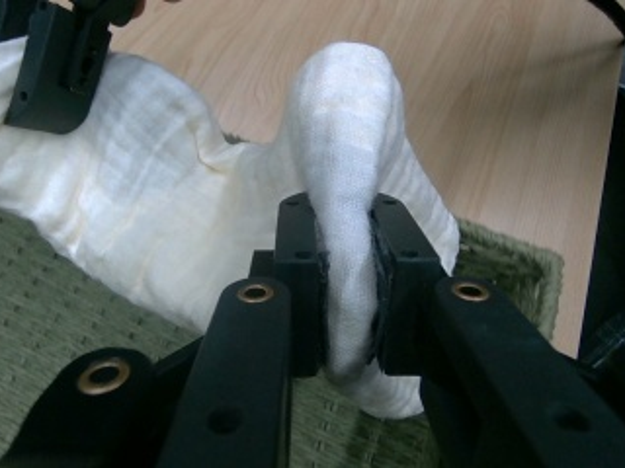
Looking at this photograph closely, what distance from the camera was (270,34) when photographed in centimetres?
38.2

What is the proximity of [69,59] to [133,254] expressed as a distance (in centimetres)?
6.4

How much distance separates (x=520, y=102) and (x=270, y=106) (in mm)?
210

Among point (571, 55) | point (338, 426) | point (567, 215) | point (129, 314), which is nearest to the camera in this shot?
point (338, 426)

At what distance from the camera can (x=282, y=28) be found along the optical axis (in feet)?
1.266

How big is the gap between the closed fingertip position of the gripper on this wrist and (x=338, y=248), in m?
0.016

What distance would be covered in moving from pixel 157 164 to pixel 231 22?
0.965 ft

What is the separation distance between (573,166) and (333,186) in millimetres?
303

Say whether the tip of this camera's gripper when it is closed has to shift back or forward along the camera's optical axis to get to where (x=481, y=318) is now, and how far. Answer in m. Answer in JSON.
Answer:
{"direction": "back", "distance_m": 0.044}

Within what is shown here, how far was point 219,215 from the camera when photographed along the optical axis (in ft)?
0.460

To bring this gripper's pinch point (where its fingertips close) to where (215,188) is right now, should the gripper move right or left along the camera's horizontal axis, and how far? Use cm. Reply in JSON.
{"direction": "left", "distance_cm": 4.2}

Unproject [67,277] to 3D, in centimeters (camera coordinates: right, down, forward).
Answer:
(-15.9, 2.9, 27.1)

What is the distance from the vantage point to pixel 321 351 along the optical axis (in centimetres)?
9.2

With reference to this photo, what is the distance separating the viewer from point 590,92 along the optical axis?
1.200ft

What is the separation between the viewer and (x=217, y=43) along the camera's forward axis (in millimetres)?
374

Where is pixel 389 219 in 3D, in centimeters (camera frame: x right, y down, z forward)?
(1.8, -0.3, 9.9)

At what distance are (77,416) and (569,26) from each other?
496 millimetres

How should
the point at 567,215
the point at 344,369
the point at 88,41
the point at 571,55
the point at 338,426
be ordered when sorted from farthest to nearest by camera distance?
the point at 571,55 → the point at 567,215 → the point at 338,426 → the point at 88,41 → the point at 344,369

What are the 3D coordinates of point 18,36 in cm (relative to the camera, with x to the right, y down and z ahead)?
(-10.0, -6.7, 14.1)

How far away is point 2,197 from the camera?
13.4cm

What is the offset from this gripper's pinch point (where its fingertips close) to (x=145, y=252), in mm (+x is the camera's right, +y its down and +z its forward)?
(-64, 4, 29)

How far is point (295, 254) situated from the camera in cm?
8.4

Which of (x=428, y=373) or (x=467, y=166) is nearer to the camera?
(x=428, y=373)

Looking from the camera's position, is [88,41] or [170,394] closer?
[170,394]

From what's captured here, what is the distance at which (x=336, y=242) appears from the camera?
0.317 feet

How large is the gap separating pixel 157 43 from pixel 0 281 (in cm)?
23.3

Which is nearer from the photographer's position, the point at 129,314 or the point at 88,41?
the point at 88,41
